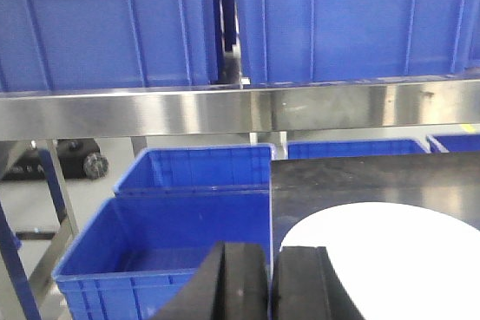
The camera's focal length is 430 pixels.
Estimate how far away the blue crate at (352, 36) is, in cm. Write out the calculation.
Actual size ≈ 30.5 cm
Endpoints: (240, 36), (470, 36)
Size in the image = 470 - 240 = 230 px
Distance = focal length * actual size / size in the image = 430 * 30.5 / 230 = 57.0 cm
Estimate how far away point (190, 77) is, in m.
0.589
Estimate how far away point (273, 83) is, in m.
0.590
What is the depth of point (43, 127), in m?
0.594
